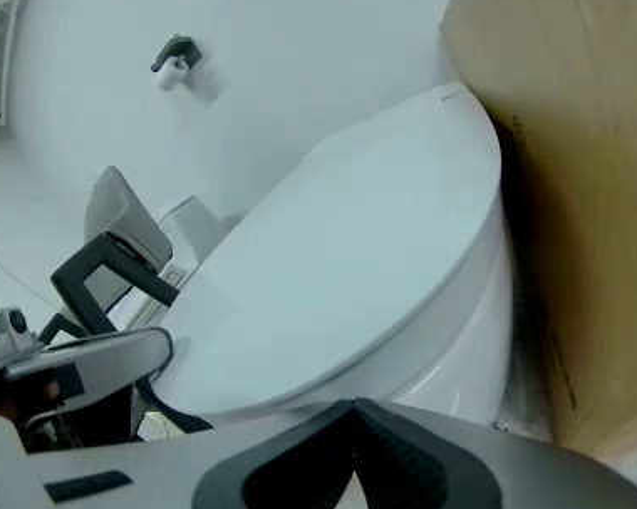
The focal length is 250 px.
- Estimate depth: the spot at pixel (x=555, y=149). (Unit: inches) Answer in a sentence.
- The spot at pixel (x=555, y=149) is at a depth of 5.4 in.
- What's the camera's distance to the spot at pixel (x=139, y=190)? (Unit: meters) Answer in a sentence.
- From where the picture was taken, the spot at pixel (x=139, y=190) is about 1.369 m away.
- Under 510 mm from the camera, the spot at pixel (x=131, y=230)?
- Yes
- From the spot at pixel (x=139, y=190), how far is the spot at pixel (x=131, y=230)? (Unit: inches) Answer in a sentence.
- Measured in 3D, the distance from the spot at pixel (x=139, y=190) to the spot at pixel (x=131, y=230) is 50.8 in.
